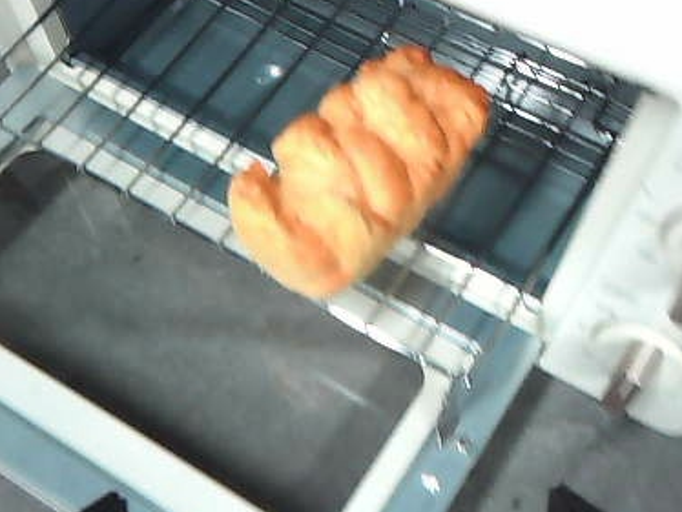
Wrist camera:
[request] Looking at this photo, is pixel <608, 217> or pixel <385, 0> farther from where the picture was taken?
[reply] pixel <385, 0>
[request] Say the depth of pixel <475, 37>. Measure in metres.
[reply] 0.445 m
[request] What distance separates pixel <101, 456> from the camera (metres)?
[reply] 0.330 m
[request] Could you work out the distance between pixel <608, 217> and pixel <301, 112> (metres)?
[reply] 0.216 m
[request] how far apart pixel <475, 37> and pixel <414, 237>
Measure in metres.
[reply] 0.151 m
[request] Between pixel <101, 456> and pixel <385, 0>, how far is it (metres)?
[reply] 0.283 m
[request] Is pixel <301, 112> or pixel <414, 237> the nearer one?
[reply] pixel <414, 237>
